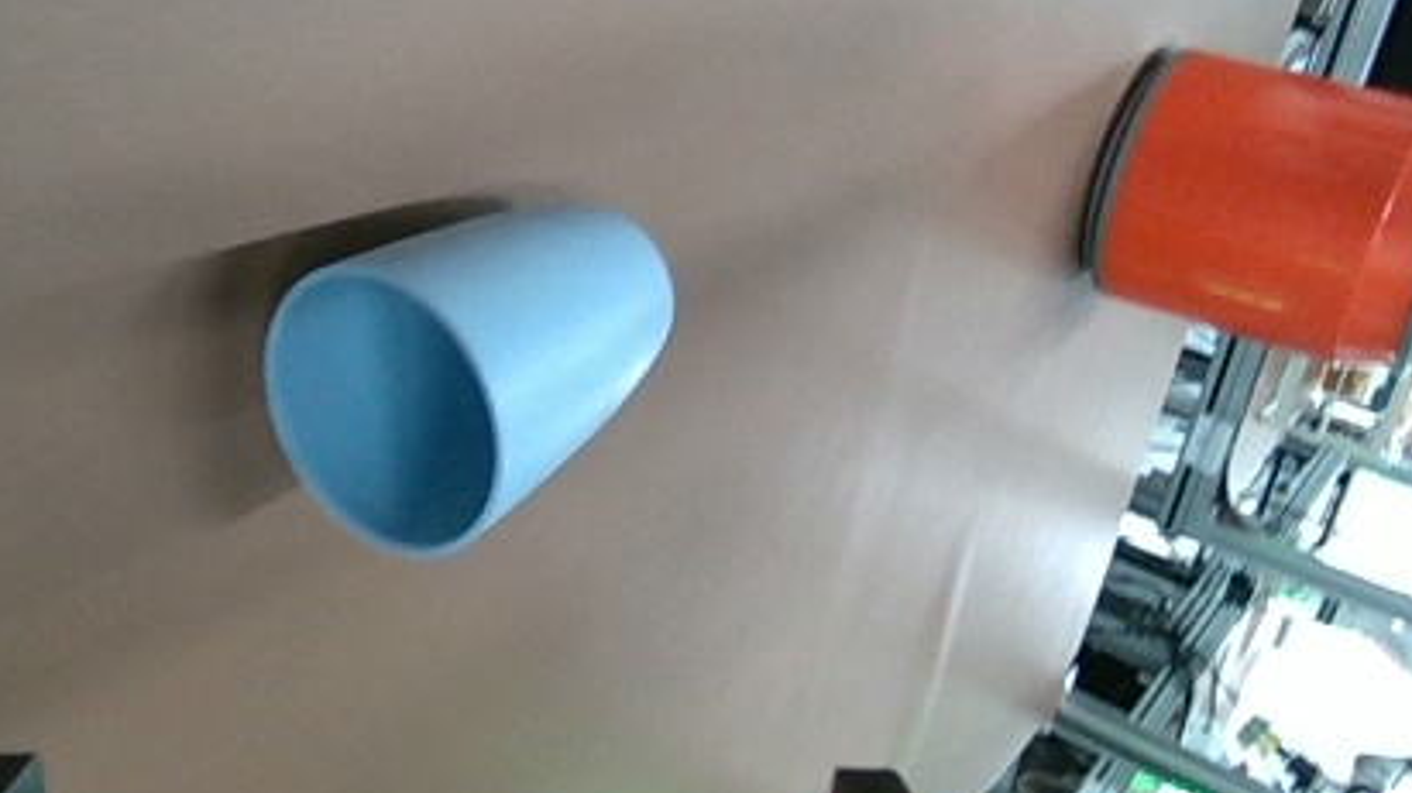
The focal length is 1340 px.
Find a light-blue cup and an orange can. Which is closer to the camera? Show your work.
Light-blue cup: pixel (517, 382), depth ≈ 31.5 cm
Orange can: pixel (1272, 204), depth ≈ 81.5 cm
Compare the depths: 31.5 < 81.5
Closer to the camera: light-blue cup
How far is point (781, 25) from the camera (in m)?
0.499
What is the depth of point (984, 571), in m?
1.023
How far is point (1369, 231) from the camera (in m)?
0.783
